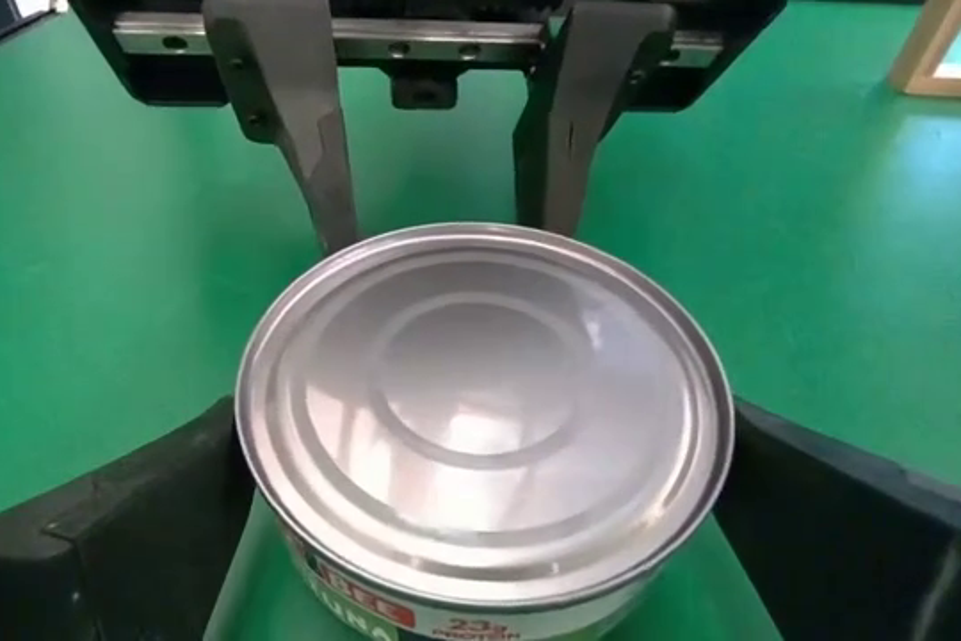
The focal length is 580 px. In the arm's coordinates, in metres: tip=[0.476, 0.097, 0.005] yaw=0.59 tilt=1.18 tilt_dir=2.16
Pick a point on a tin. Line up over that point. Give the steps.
Tin: pixel (484, 401)
Where the gripper would land: (478, 420)
Error right in the image ≈ 0.000 m
Error up in the image ≈ -0.009 m, after correcting for the viewing angle (in raw pixels, the point is above the landing spot)
Image right, in the arm's axes = (cos(yaw), sin(yaw)) = (cos(0.59), sin(0.59)) = (0.831, 0.556)
Image up, in the arm's axes = (-sin(yaw), cos(yaw)) = (-0.556, 0.831)
Move = error right · image right + error up · image up = 0.000 · (0.831, 0.556) + (-0.009) · (-0.556, 0.831) = (0.005, -0.007) m
New position = tip + move = (0.476, 0.097) + (0.005, -0.007) = (0.481, 0.090) m
Distance to move = √(0.005² + (-0.007)²) = 0.009 m
Lined up already (within 0.02 m)? 0.009 < 0.02, so yes
